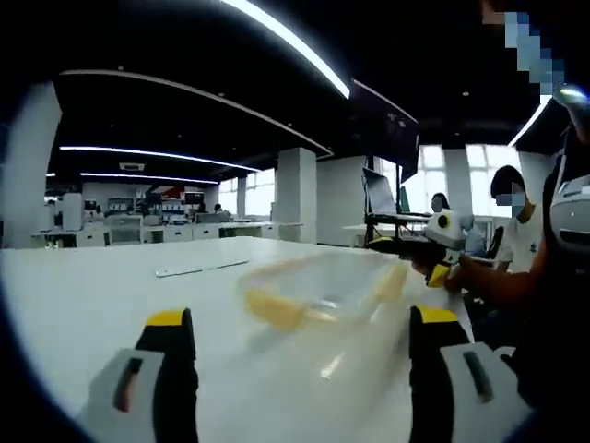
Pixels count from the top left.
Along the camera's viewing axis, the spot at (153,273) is 38cm out.
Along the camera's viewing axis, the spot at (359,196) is 494cm out.
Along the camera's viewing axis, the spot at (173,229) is 200cm out.
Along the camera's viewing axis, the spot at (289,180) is 462cm out.
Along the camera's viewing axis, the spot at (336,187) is 530cm out.
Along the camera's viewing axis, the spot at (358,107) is 79cm out.
